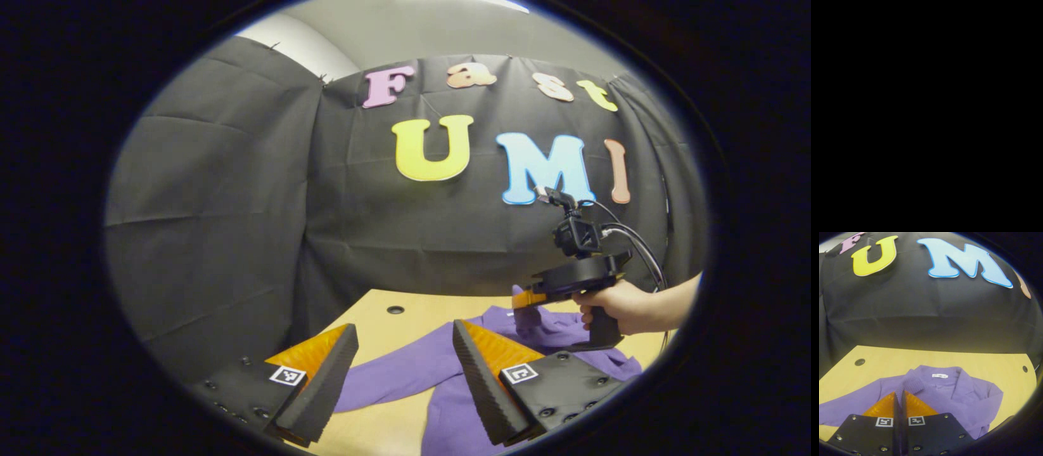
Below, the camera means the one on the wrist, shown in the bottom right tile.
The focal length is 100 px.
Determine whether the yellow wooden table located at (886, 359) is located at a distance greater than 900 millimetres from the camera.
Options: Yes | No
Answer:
No
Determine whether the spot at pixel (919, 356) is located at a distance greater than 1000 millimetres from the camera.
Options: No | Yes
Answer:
No
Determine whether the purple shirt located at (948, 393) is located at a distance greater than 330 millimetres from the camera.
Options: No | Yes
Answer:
No
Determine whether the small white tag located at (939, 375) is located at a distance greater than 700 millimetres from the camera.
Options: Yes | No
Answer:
No
